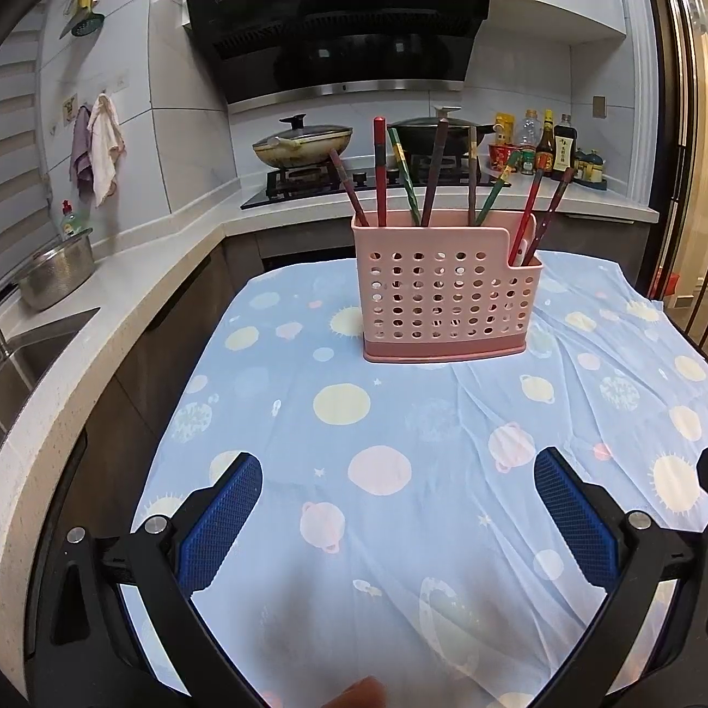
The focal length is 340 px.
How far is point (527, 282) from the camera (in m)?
0.31
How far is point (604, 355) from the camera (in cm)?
34.7
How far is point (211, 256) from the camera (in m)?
0.67
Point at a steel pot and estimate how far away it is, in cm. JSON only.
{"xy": [301, 146], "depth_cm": 77.8}
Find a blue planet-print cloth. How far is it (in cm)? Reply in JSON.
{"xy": [398, 549], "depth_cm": 20.1}
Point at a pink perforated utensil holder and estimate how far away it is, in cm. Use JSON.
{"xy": [441, 291], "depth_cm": 30.5}
